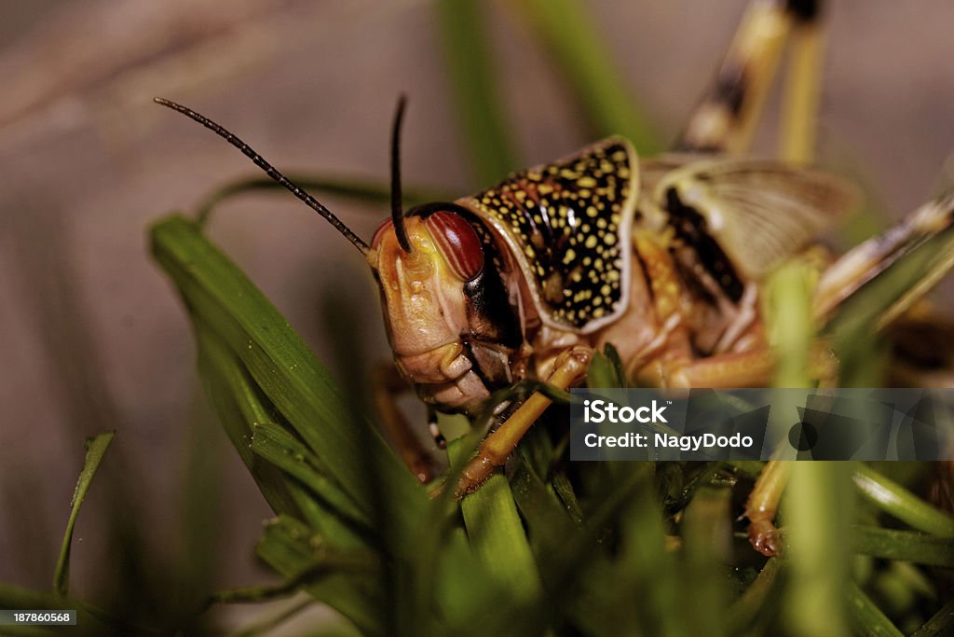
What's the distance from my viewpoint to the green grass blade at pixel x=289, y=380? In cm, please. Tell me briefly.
The camera is separated from the green grass blade at pixel x=289, y=380 by 4.5 centimetres.
